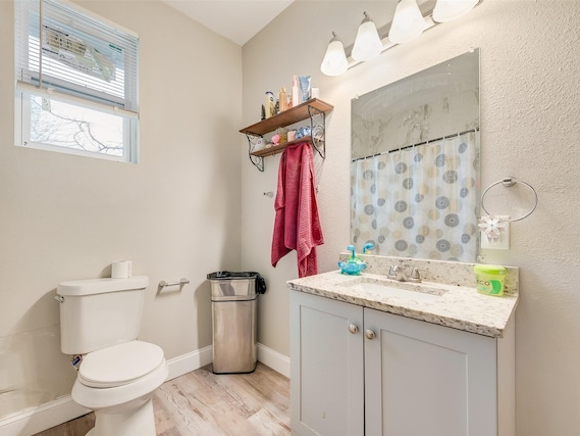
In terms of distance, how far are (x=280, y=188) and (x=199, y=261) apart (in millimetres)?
871

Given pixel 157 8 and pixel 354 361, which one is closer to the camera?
pixel 354 361

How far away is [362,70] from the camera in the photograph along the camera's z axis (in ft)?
5.16

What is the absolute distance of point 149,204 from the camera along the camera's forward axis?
1.80 metres

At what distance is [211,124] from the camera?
2145mm

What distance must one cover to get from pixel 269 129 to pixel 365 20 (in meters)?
0.91

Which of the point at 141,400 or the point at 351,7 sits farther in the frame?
the point at 351,7

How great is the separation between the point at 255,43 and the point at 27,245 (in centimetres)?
214

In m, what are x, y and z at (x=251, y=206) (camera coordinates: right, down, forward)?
(-0.33, -0.10, 2.26)

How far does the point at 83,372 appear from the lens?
1143 mm

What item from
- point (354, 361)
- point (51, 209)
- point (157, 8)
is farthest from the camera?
point (157, 8)

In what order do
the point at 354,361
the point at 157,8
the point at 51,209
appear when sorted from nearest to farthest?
the point at 354,361 < the point at 51,209 < the point at 157,8

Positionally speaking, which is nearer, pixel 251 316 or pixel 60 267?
pixel 60 267

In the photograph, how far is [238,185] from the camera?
232cm

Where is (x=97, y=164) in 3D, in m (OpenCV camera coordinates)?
(-1.18, -0.32, 1.59)

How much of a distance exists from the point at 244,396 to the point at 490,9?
2.37 m

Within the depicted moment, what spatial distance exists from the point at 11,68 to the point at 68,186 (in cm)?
63

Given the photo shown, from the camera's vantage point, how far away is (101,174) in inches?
63.0

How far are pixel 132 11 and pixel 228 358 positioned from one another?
2.50m

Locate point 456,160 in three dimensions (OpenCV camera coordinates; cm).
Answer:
(75, -26, 125)

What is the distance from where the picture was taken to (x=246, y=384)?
1.83m

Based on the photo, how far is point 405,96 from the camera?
1.41 m

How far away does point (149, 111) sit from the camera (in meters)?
1.80
